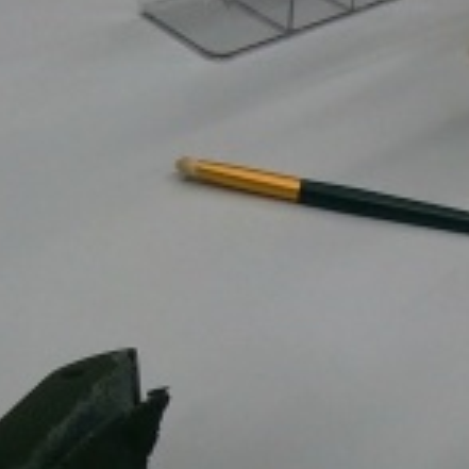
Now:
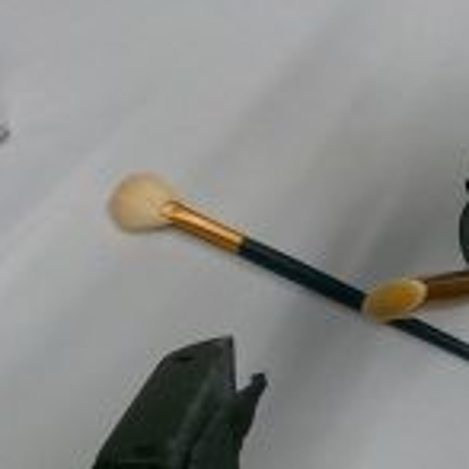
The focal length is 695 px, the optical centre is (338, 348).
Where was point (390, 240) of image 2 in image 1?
out of view
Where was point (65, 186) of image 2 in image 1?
[438, 31]
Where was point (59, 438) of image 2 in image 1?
[404, 164]
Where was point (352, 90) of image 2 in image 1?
out of view
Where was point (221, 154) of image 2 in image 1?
out of view
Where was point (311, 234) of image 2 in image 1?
out of view
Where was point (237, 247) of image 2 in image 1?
out of view
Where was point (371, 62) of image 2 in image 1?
out of view
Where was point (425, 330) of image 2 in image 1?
out of view
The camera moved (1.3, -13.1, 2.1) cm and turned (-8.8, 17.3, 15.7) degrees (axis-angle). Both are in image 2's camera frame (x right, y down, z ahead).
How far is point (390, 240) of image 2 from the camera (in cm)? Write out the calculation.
In image 1: out of view, so can't triangulate
Depth ≈ 29.9 cm
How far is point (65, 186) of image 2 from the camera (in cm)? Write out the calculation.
In image 1: (438, 31)
Lens distortion: small
Without the rotation = (438, 31) rotated by (8.8, -17.3, -15.7) degrees = (112, -105)
Shift in y = -105 - 186 = -291 px
Pixels from centre = -105 - 348 = -453 px
Depth = (focal length × move down - pixels from centre × move ahead) / shift = (695 × (-13.1) - (-453) × 2.1) / (-291) = (-9104.5 - (-951.3)) / (-291) = -8153.2 / (-291) = 28.0 cm
